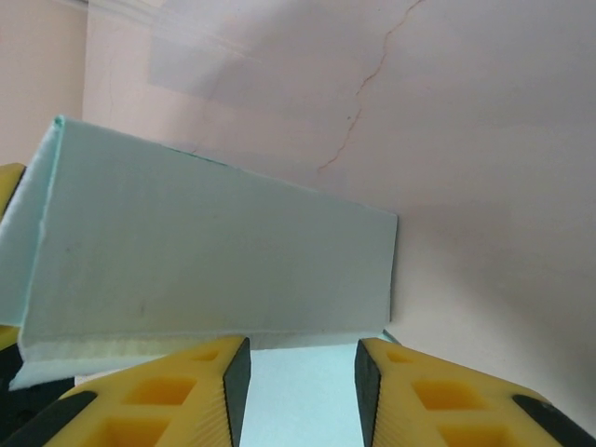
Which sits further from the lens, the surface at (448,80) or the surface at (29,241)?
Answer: The farther one is the surface at (448,80).
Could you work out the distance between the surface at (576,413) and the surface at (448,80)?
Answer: It's about 3.8 in.
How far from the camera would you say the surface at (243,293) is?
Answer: The surface at (243,293) sits about 3.6 in away.
